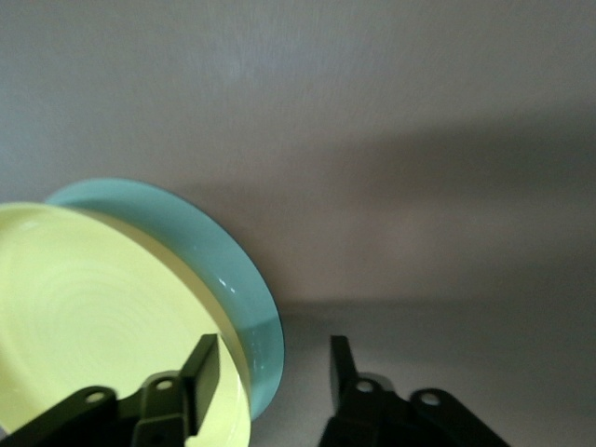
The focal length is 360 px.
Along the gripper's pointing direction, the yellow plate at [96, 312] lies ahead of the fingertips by 5.0 centimeters.
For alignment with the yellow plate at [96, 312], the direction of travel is left.
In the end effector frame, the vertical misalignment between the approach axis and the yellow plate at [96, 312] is 0.2 centimeters up.
